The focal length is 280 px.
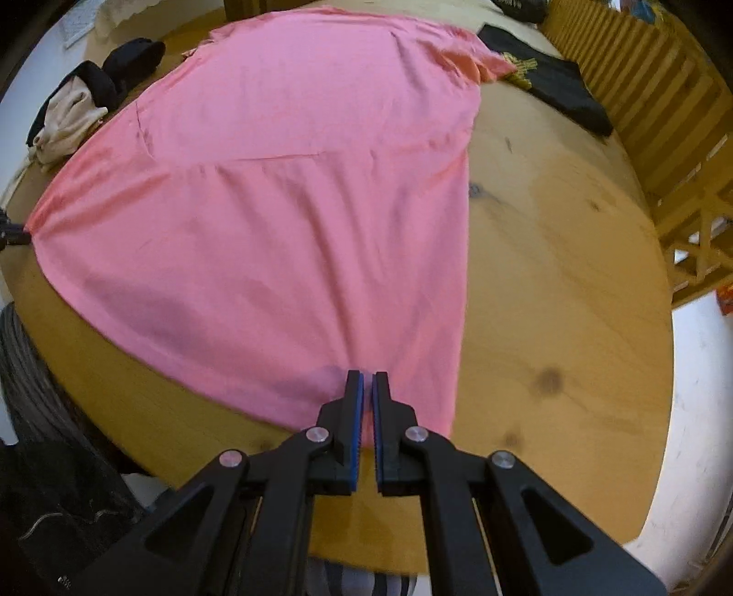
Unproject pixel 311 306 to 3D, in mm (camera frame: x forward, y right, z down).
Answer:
(138, -27, -1)

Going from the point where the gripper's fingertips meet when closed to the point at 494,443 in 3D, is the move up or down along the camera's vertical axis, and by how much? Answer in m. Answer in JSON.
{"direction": "down", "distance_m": 0.034}

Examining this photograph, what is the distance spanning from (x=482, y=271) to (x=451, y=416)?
84 millimetres

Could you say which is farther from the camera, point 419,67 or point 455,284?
point 419,67

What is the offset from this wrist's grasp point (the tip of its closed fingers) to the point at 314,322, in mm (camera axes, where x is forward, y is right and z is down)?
(7, -26, -29)

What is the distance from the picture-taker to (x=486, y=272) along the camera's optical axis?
0.511ft

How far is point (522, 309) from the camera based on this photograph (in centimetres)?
15.1

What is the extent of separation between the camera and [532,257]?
162mm

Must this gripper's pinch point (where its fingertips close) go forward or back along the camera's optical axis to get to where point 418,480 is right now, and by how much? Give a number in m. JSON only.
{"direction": "back", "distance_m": 0.062}

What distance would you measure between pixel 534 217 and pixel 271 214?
17.9 centimetres

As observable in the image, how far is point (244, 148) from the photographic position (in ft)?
0.558

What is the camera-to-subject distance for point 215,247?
14.4 centimetres

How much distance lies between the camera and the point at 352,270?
144 millimetres

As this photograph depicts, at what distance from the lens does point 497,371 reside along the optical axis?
0.138 m

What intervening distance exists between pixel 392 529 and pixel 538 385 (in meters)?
0.111

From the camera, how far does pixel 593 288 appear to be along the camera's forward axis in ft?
0.527

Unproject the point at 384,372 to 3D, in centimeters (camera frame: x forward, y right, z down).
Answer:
(12.0, 0.8, 2.8)

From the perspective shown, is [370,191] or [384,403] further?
[370,191]

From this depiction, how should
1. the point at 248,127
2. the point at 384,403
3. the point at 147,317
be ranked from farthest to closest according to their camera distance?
the point at 248,127 > the point at 147,317 > the point at 384,403

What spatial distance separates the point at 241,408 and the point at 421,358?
3.63 inches

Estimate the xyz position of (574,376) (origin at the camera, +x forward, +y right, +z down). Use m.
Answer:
(0.139, 0.130, 0.043)

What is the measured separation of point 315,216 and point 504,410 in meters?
0.149

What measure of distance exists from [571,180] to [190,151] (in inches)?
13.12

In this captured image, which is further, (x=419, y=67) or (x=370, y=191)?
(x=419, y=67)

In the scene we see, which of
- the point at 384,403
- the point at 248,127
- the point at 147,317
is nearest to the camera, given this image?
the point at 384,403

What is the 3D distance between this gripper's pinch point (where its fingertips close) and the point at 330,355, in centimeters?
2.3

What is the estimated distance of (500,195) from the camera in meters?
0.175
